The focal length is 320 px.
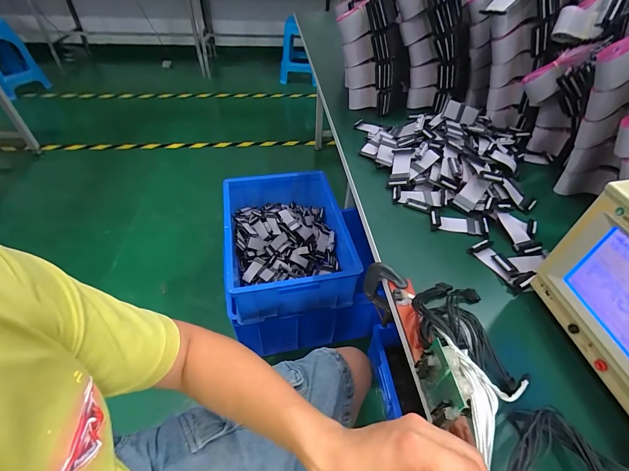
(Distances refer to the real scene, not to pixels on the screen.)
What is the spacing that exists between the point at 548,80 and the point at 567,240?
1.363ft

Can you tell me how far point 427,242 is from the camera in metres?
0.528

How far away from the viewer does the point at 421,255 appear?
526mm

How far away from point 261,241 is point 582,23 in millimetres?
874

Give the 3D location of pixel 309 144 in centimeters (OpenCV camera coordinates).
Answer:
(-3.2, -63.1, 219.4)

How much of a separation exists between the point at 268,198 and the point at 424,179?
67.3cm

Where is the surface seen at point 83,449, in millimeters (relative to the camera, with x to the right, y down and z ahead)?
(-178, 165, 244)

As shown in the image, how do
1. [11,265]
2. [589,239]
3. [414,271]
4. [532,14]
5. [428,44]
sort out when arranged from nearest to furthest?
[11,265] → [589,239] → [414,271] → [532,14] → [428,44]

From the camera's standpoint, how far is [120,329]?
309 millimetres

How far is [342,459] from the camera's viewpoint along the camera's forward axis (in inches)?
10.67

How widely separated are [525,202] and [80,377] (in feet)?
2.232

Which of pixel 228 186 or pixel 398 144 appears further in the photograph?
pixel 228 186

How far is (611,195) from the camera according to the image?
312 mm

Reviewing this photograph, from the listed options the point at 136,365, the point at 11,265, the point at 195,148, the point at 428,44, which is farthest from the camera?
the point at 195,148

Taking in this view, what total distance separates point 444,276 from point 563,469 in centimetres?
25.5

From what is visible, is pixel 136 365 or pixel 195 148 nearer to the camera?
pixel 136 365

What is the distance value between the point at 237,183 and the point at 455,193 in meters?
0.746

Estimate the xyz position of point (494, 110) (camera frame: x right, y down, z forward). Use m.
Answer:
(0.417, -0.291, 0.735)

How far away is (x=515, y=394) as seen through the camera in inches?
13.16

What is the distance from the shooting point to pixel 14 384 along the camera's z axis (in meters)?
0.203

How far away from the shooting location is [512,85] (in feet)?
2.269

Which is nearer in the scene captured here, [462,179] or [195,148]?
[462,179]

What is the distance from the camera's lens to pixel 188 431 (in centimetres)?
43.7
